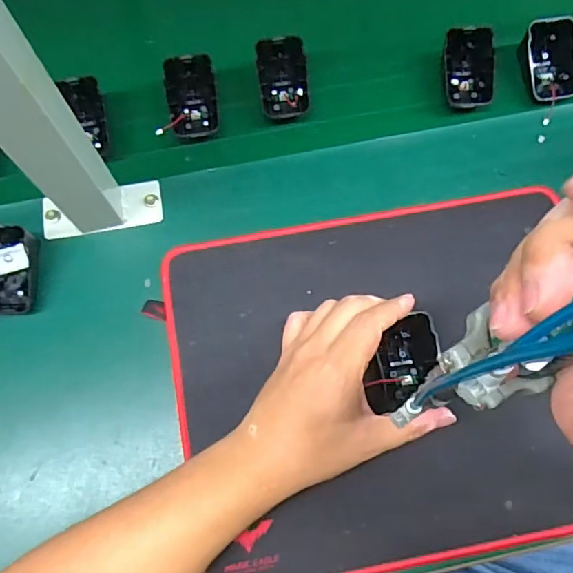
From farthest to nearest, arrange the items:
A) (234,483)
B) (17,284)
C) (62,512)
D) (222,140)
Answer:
(222,140) → (17,284) → (62,512) → (234,483)

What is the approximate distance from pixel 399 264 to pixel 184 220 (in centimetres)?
18.4

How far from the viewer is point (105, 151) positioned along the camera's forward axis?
45.5 centimetres

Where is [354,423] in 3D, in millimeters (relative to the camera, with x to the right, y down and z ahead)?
(44, 89, 339)

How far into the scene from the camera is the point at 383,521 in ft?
1.22

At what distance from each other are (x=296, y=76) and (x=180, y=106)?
10.9 cm

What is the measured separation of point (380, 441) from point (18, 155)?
11.54 inches

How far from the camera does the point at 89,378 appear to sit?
0.40 meters

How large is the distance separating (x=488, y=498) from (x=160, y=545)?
230mm

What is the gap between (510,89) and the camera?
0.48 m

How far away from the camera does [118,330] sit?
0.41 m

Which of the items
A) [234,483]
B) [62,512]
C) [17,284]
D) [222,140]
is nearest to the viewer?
[234,483]

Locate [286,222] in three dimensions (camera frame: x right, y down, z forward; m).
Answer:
(0.000, -0.055, 0.444)

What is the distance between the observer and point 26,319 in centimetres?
41.4

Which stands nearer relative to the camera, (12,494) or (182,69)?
(12,494)

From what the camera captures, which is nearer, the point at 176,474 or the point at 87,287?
the point at 176,474

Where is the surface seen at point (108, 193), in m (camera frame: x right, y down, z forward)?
(-0.136, -0.071, 0.397)

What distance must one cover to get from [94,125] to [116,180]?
2.45 inches

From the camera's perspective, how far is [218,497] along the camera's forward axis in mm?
318

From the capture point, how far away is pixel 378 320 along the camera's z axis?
0.35 m

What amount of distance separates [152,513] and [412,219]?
29.6cm

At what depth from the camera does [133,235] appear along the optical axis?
0.44 metres
